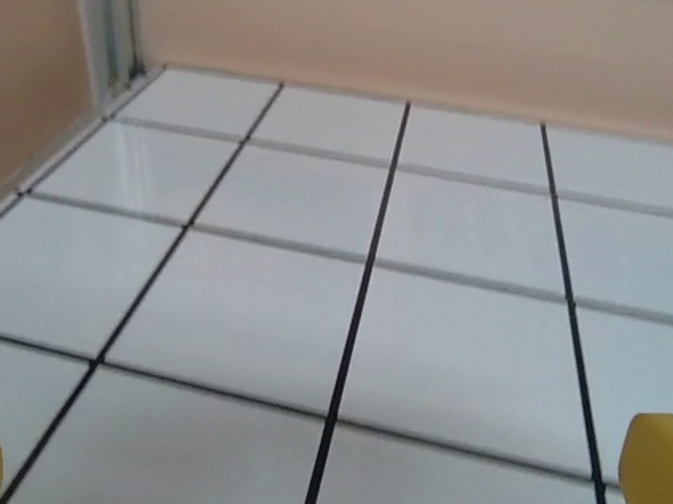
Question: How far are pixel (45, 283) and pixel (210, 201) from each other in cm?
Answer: About 10.3 centimeters.

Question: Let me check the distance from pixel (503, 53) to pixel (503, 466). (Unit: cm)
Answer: About 34.3 centimeters, straight-line.

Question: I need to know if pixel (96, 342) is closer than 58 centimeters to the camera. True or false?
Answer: true

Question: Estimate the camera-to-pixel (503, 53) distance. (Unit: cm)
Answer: Around 48.3 centimeters.

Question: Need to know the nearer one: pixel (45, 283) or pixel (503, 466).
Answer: Pixel (503, 466).

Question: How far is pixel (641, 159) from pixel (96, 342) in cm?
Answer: roughly 37.2 centimeters

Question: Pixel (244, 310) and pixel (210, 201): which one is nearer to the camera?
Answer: That would be pixel (244, 310).

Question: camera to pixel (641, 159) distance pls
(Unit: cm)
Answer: Maybe 43.9 centimeters.

